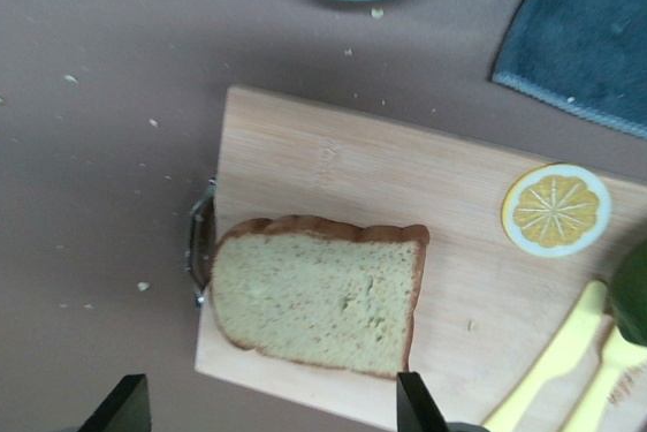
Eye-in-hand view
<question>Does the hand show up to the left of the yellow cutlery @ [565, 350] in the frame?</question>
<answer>yes</answer>
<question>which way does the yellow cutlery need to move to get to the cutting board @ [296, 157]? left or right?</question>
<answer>left</answer>
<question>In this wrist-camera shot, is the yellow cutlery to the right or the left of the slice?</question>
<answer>right</answer>
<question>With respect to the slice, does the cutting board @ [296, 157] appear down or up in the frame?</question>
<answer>up</answer>
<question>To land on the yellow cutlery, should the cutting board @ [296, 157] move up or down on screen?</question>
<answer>down</answer>
